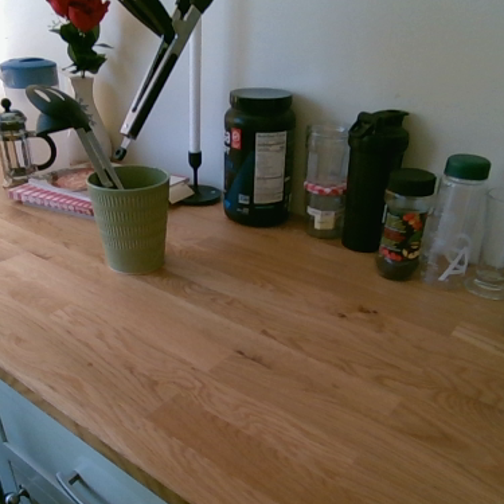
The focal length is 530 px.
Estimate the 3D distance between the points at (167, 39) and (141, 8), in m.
0.059
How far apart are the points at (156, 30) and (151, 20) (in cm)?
1.9
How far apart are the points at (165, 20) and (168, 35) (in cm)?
2.0
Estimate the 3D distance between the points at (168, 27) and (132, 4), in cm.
5.9
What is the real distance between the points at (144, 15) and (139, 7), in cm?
1.5
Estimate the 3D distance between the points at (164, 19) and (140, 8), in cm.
3.9
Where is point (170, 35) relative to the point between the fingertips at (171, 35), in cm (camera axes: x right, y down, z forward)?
-0.1, 0.5, -1.0
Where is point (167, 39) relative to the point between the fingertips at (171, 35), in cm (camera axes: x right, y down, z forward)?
-0.5, 1.0, -0.7
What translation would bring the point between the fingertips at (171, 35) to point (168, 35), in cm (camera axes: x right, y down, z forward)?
-0.3, 0.6, -1.2
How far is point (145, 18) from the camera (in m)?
0.722
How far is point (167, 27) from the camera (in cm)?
74.0
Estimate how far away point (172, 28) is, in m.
0.748
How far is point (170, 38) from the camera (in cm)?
75.1
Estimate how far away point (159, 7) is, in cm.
71.5
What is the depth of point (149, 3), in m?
0.700
